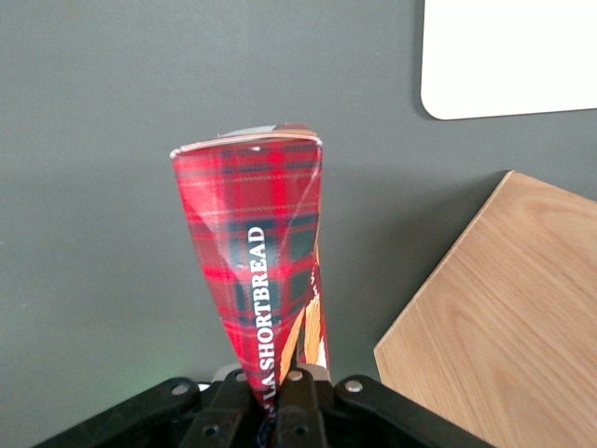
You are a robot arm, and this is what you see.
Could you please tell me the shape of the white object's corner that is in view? Rounded
Length of the straight line joining the spot at pixel column 574, row 405 and the spot at pixel column 186, row 295, in millimeters? Roughly 496mm.
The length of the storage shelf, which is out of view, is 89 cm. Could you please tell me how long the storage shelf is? 89 cm
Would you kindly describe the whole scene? A black gripper holds a red tartan packet with the word "SHORTBREAD" printed on it in white. Behind it is a plain grey surface, with part of a light wooden object on the right and part of a flat white object at the top right.
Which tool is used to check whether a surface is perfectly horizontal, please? A spirit level
What's the camera's distance to the spot at pixel column 186, row 295, in millimeters? Roughly 577mm.
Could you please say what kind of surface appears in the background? The background is a plain, smooth grey surface.
